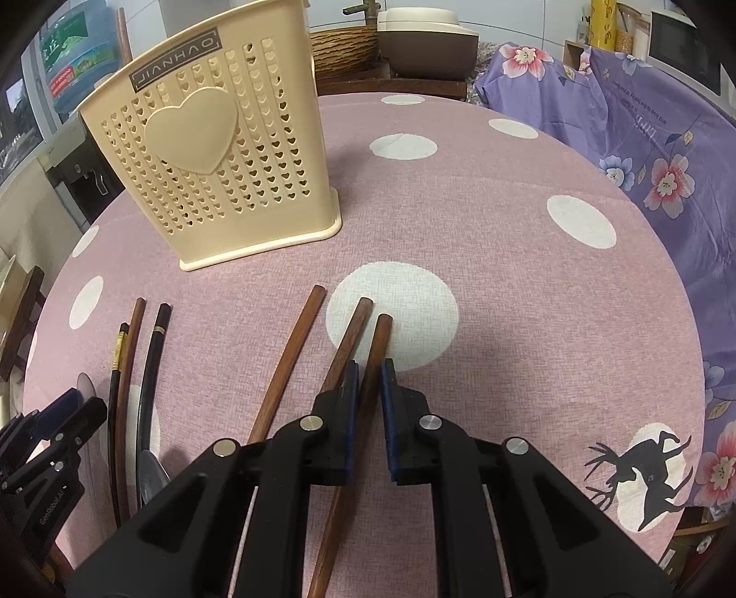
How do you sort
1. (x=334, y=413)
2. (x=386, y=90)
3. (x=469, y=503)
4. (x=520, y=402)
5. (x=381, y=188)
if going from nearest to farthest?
1. (x=469, y=503)
2. (x=334, y=413)
3. (x=520, y=402)
4. (x=381, y=188)
5. (x=386, y=90)

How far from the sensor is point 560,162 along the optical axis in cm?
24.2

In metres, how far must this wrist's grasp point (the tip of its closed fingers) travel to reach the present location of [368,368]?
0.004

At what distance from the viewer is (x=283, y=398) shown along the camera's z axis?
0.127m

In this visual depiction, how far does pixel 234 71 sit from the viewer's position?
0.290 feet

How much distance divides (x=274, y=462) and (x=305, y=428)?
0.64 inches

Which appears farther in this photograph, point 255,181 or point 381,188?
point 381,188

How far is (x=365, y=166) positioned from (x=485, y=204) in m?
0.116

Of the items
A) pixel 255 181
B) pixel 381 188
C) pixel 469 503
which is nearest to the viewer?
pixel 469 503

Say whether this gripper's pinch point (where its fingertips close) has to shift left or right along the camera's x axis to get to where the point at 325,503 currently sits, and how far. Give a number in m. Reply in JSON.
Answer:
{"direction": "left", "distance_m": 0.020}

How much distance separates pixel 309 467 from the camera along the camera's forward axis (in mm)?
63

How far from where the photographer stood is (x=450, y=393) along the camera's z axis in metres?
0.122

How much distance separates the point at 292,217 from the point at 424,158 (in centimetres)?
15.1

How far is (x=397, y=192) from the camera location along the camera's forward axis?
0.213 meters

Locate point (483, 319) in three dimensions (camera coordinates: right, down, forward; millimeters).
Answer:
(61, 12, 142)

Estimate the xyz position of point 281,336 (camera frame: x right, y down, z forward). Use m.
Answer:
(-0.048, 0.021, 0.148)

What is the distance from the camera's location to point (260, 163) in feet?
0.448

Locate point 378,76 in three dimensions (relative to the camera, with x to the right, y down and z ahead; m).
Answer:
(0.024, -0.538, 0.535)

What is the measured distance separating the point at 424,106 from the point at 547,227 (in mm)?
292

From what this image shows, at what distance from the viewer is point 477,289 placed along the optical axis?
15.4 cm

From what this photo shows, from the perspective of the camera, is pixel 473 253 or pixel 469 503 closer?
pixel 469 503

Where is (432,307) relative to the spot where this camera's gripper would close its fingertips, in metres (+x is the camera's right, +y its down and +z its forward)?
(0.033, -0.031, 0.021)

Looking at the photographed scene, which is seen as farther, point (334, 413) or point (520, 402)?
point (520, 402)

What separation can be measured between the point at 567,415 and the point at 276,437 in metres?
0.130

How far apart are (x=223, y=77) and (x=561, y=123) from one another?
67.8 cm

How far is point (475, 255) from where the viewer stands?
0.553ft

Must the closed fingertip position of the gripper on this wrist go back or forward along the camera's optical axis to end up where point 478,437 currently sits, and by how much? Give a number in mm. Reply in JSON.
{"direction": "back", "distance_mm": 21}
